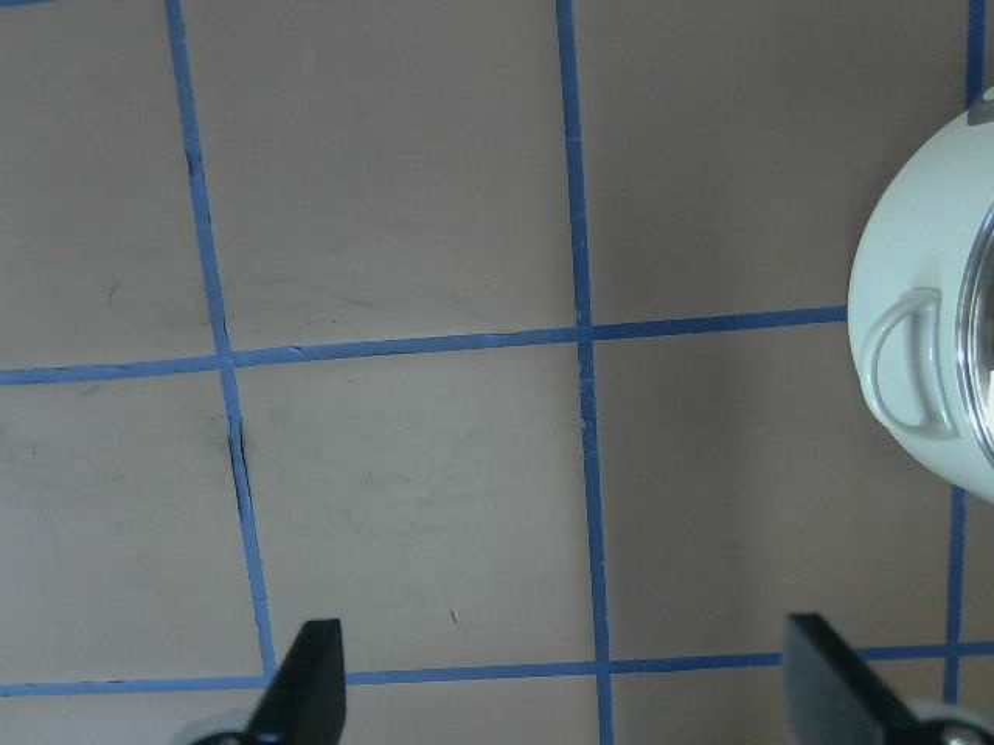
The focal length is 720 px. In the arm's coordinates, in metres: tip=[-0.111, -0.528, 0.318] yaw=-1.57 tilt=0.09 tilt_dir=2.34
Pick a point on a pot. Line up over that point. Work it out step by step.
Pot: at (923, 267)
Spot straight below the gripper: (549, 382)
Gap right in the picture ≈ 0.181 m
Gap up in the picture ≈ 0.075 m
Picture right, in the arm's axes = (cos(yaw), sin(yaw)) = (cos(-1.57), sin(-1.57)) = (0.001, -1.000)
Picture up, in the arm's axes = (-sin(yaw), cos(yaw)) = (1.000, 0.001)
Move = gap right × picture right + gap up × picture up = 0.181 × (0.001, -1.000) + 0.075 × (1.000, 0.001) = (0.075, -0.181) m
Target = tip + move = (-0.111, -0.528) + (0.075, -0.181) = (-0.036, -0.709) m
Length of the move = √(0.075² + (-0.181)²) = 0.196 m
Lined up to begin with (within 0.02 m)? 0.196 ≥ 0.02, so no
